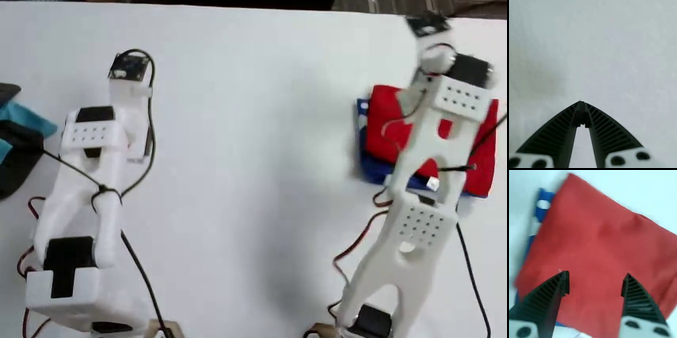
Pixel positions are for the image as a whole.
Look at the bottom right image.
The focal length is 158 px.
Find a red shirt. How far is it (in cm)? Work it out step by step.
Location: (603, 243)
Edge pixels: (570, 326), (637, 213)
Apparent size = √((637 - 570)² + (326 - 213)²) = 131 px
Physical size ≈ 16.4 cm
Distance from the camera = focal length × physical size / apparent size = 158 × 16.4 / 131 = 19.8 cm
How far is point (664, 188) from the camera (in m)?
0.204
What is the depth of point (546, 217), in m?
0.174
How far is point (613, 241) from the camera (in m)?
0.196
